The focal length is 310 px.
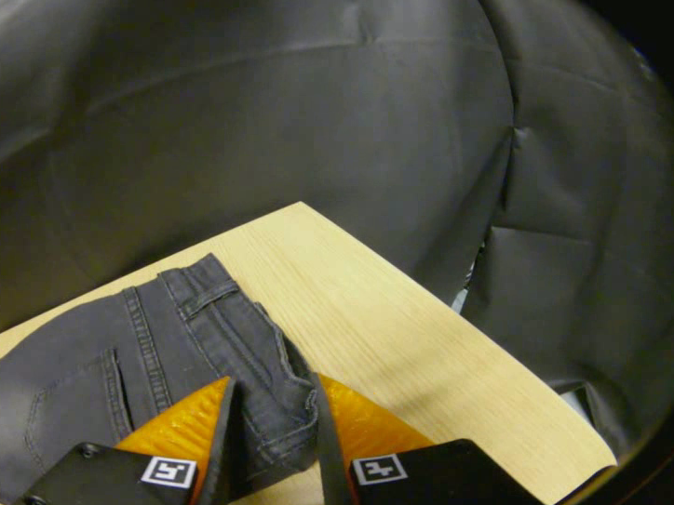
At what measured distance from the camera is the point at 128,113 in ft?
0.576

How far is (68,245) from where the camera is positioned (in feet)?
0.634

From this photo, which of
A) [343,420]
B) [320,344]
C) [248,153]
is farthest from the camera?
[248,153]

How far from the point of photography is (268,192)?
30.0cm

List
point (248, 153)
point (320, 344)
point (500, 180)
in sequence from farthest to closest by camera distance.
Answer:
1. point (500, 180)
2. point (248, 153)
3. point (320, 344)

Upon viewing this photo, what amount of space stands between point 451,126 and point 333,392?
381 millimetres

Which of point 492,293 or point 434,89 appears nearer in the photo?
point 434,89

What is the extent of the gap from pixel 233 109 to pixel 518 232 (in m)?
0.545

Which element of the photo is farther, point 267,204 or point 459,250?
point 459,250

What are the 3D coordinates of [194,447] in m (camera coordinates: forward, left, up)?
(0.072, 0.043, -0.076)

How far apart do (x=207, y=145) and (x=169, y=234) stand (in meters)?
0.108

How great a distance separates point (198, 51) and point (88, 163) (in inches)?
5.80

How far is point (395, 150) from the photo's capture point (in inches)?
13.47

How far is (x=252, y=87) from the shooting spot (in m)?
0.231

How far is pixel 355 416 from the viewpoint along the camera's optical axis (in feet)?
0.330

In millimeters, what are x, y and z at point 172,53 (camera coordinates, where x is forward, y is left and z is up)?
(169, 124, 196)

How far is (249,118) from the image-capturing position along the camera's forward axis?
0.808ft

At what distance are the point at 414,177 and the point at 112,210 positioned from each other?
350 mm

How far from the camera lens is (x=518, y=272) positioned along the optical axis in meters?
0.554

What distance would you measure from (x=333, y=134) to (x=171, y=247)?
0.220 metres

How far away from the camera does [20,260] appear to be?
15.9 cm

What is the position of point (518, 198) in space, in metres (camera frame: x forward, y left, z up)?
(0.479, -0.346, 0.112)

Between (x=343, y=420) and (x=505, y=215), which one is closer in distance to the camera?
(x=343, y=420)
